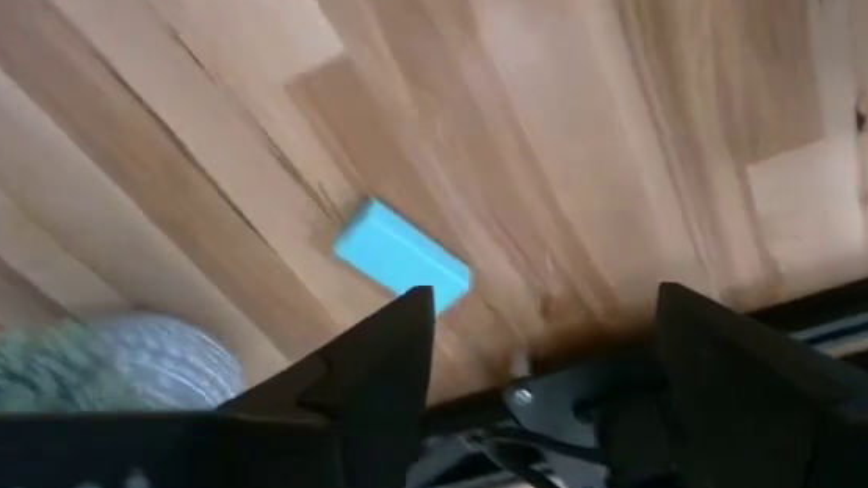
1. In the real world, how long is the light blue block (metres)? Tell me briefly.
Around 0.064m, longest side.
